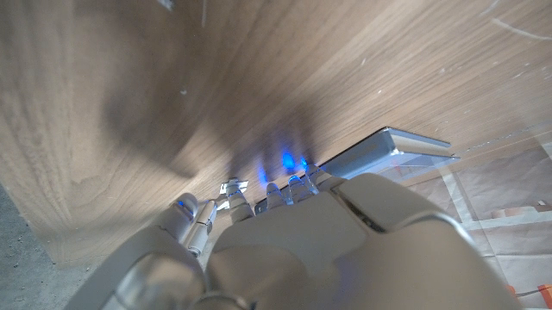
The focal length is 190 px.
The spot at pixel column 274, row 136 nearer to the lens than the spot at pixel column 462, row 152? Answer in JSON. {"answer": true}
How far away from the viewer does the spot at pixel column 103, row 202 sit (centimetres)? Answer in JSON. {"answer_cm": 18.1}
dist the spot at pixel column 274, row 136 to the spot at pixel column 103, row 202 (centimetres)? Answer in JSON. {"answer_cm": 17.4}
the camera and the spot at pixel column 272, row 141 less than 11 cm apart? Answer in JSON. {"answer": false}
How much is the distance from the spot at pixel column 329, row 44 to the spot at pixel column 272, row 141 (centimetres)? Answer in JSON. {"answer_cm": 7.6}
